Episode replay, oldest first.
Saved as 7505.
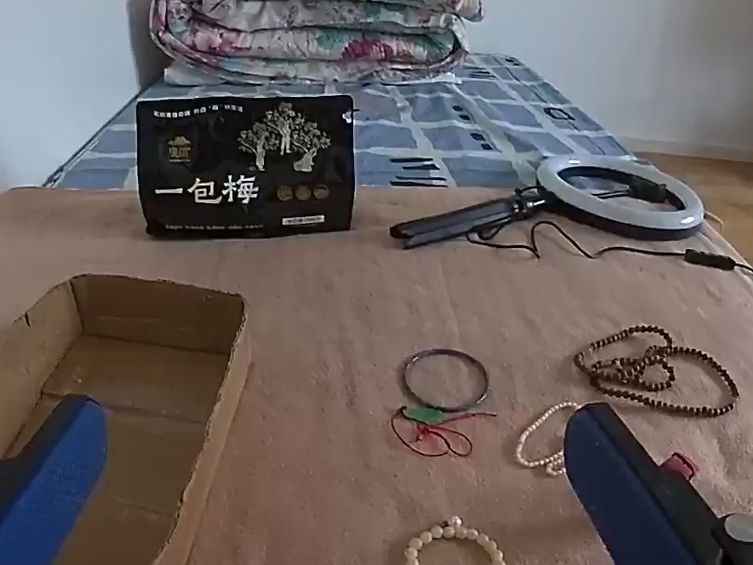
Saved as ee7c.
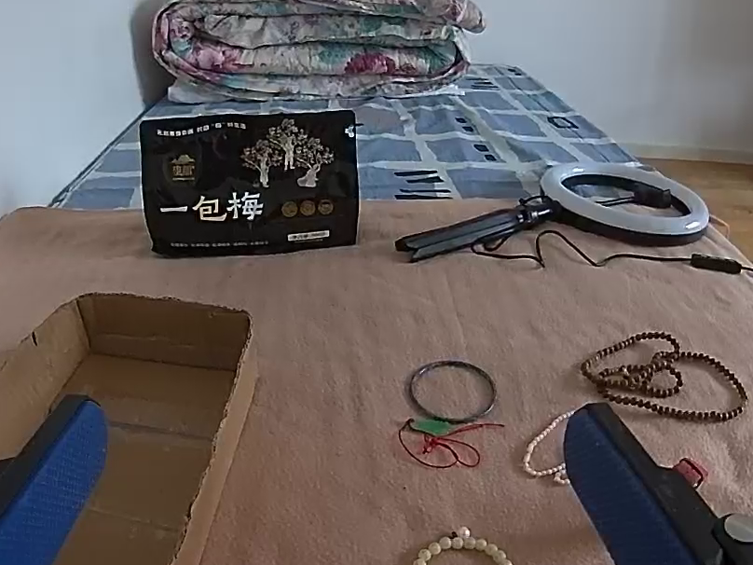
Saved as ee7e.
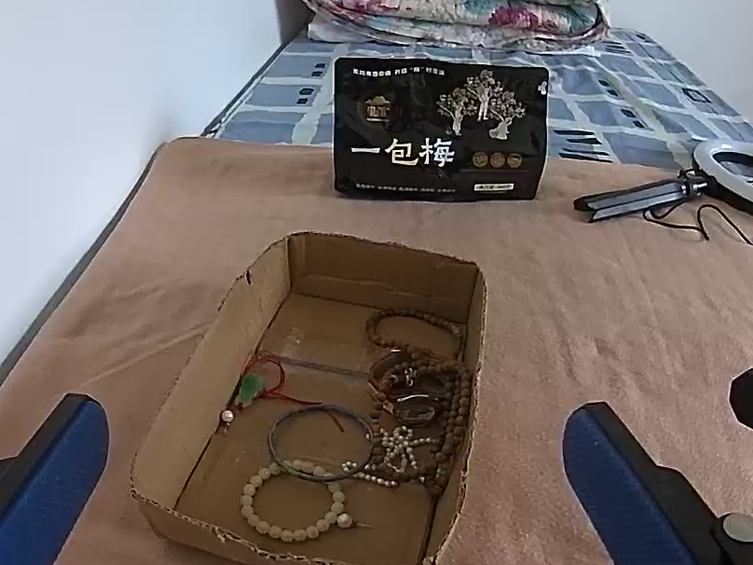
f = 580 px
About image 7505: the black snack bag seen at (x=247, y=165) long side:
23.2cm
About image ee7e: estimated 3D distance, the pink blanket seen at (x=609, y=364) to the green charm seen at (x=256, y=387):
27.3cm
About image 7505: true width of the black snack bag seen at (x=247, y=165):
15.3cm
